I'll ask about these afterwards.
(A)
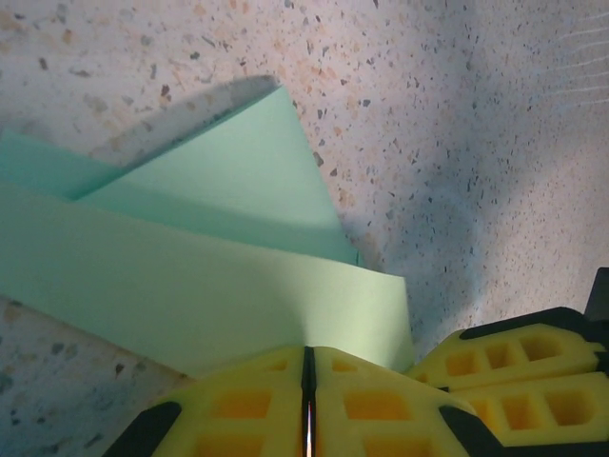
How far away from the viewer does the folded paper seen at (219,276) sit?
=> 7.7 centimeters
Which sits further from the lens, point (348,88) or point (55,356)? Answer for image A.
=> Point (348,88)
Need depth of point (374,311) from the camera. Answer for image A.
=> 11.2 centimeters
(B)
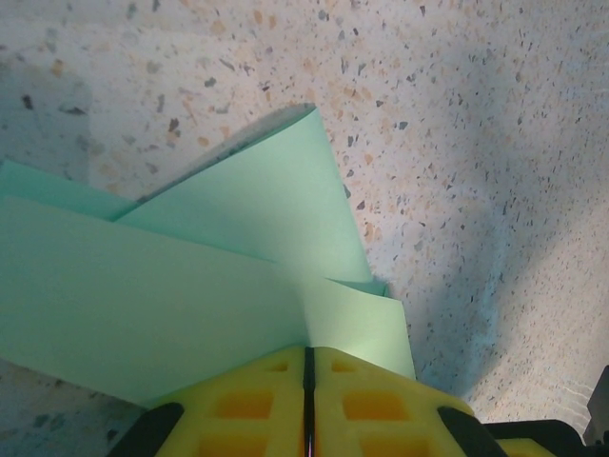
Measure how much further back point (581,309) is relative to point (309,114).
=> 19.5 centimeters
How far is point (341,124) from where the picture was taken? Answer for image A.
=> 11.1 centimeters
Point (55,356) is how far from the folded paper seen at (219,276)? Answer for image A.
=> 3.2 centimeters
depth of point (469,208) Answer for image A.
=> 17.4 centimeters
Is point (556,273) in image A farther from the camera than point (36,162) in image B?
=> Yes
